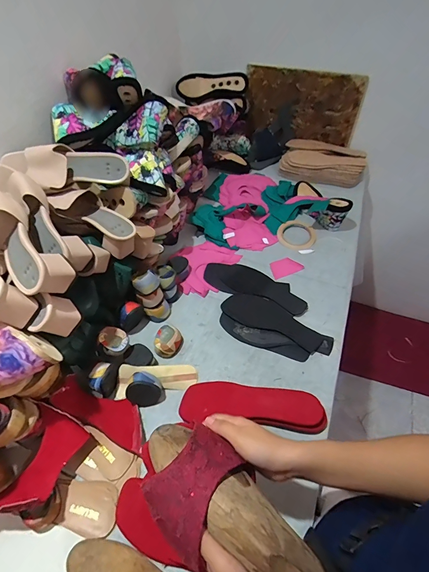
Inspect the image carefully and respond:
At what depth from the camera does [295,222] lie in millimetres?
890

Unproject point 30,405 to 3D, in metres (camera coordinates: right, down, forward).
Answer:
(-0.292, 0.189, 0.501)

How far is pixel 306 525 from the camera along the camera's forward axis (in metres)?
0.449

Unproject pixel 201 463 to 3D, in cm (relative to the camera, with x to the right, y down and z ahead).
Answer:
(-1.4, 19.4, 34.7)

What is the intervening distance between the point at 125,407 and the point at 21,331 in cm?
23.3

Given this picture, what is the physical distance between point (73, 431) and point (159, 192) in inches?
18.90

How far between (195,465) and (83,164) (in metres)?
0.551

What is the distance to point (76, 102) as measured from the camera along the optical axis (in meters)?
0.660

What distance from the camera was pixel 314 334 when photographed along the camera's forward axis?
666 mm

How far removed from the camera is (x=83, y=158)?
601mm

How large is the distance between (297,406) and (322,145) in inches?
35.76

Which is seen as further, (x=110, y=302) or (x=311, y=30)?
(x=311, y=30)

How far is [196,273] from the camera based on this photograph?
78.4cm

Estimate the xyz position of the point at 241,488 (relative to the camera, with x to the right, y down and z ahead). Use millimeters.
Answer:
(29, 220, 343)

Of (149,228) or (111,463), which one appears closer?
(111,463)

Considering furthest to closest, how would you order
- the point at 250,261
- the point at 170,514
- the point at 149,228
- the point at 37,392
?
the point at 250,261
the point at 149,228
the point at 37,392
the point at 170,514

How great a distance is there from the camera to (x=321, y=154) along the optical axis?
40.56 inches

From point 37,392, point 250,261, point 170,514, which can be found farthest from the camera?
point 250,261

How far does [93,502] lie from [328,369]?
0.461 metres

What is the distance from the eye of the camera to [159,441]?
1.185 feet

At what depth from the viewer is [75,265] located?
0.537 m

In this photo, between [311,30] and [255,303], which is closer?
[255,303]

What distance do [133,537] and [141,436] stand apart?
0.133 metres
